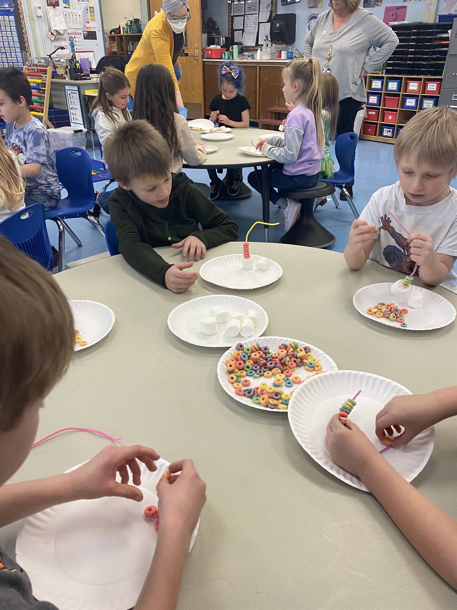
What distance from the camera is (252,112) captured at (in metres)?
6.73

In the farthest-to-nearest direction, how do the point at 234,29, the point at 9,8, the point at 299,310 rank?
the point at 234,29 → the point at 9,8 → the point at 299,310

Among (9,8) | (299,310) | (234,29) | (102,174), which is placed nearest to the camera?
(299,310)

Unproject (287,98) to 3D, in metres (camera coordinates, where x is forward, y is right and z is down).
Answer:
(2.58, 0.36, -1.25)

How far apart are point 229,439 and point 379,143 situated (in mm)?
5994

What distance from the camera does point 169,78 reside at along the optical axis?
2.07 metres

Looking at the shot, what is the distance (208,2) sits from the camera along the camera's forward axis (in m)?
7.16

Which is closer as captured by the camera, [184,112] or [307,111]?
[307,111]

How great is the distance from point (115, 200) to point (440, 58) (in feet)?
17.1

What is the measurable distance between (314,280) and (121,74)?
239 centimetres

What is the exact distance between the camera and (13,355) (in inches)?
14.1

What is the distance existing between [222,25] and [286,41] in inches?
59.0

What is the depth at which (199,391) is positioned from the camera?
0.77 metres

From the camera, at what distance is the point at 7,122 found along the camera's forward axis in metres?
2.73

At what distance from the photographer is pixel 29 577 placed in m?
0.49

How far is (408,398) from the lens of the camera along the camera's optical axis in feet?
2.18

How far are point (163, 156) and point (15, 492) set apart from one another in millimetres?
1047

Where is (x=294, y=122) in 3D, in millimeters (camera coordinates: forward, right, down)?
(2467, 378, -1050)

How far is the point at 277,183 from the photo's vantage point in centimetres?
277

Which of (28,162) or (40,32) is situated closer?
(28,162)

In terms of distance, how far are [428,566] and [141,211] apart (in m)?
1.27

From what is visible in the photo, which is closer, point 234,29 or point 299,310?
point 299,310

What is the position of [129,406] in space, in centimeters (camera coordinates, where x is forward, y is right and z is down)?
(73, -17, 17)
